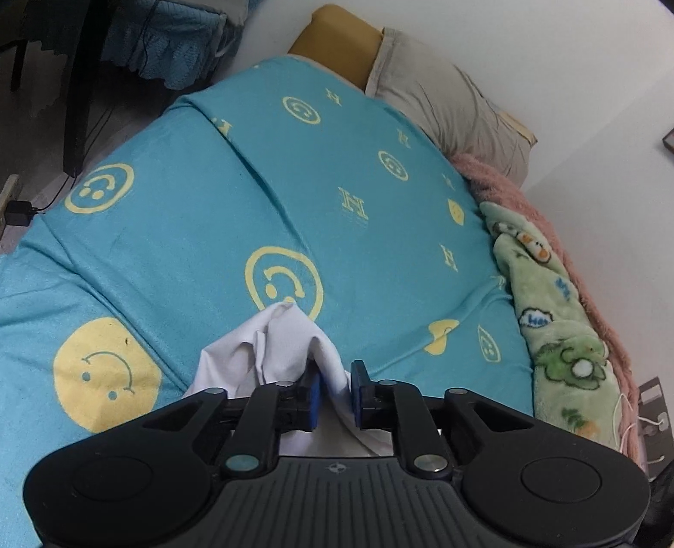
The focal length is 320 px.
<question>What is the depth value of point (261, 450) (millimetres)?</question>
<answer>I'd estimate 62 millimetres.</answer>
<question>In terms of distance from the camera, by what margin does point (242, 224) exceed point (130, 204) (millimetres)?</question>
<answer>56 millimetres, approximately.</answer>
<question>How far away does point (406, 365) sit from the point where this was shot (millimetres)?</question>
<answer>Point (406, 365) sits about 297 millimetres away.</answer>
